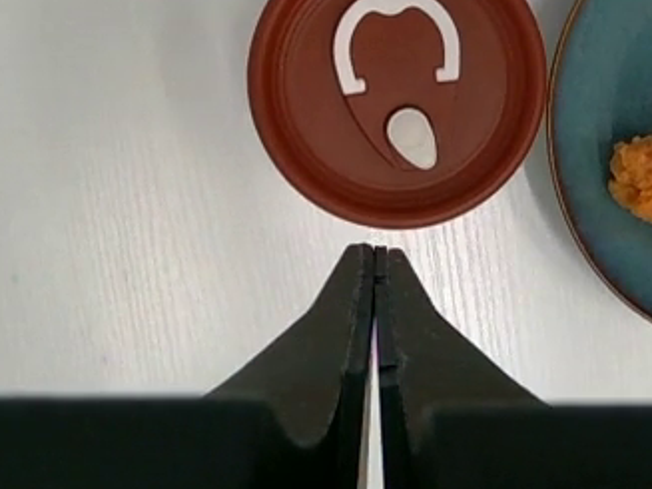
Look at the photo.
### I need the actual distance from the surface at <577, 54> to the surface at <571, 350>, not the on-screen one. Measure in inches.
Straight line: 5.6 in.

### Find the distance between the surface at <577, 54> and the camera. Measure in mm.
I'd say 322 mm.

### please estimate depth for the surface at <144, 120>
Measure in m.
Roughly 0.348 m.

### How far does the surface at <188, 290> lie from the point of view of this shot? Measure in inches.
It's roughly 14.3 in from the lens.

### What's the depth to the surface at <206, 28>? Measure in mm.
341 mm.

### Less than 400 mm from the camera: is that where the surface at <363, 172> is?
Yes

